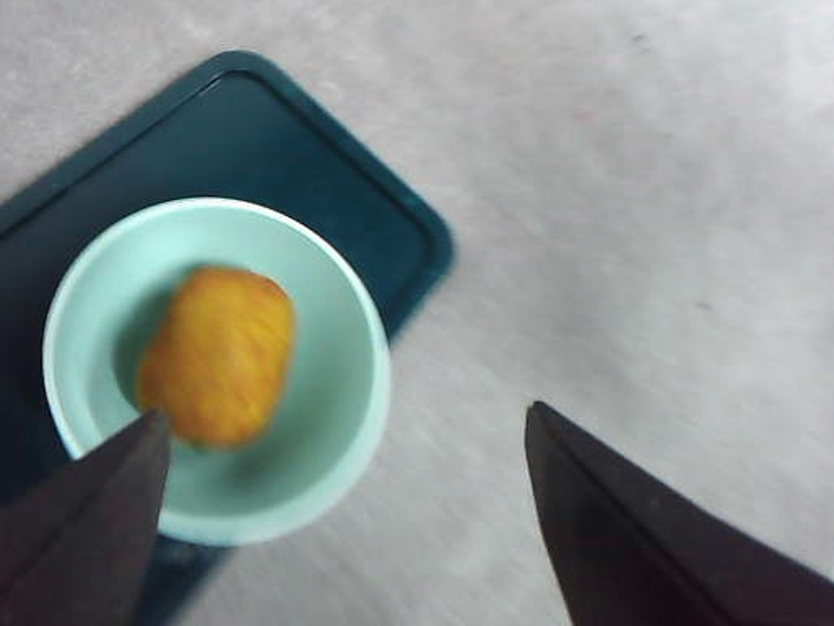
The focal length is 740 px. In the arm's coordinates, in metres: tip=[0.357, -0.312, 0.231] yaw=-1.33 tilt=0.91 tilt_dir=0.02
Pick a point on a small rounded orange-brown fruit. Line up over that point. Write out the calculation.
Small rounded orange-brown fruit: at (213, 366)
Where the gripper would land: (214, 570)
Gap right in the image ~ -0.011 m
Gap up in the image ~ 0.064 m
Image right, in the arm's axes = (cos(yaw), sin(yaw)) = (cos(-1.33), sin(-1.33)) = (0.238, -0.971)
Image up, in the arm's axes = (-sin(yaw), cos(yaw)) = (0.971, 0.238)
Move = gap right * image right + gap up * image up = -0.011 * (0.238, -0.971) + 0.064 * (0.971, 0.238) = (0.060, 0.026) m
Target = tip + move = (0.357, -0.312) + (0.060, 0.026) = (0.417, -0.286) m
Distance to move = sqrt(0.060**2 + 0.026**2) = 0.065 m
Lined up before the move (within 0.02 m)? 0.065 >= 0.02, so no
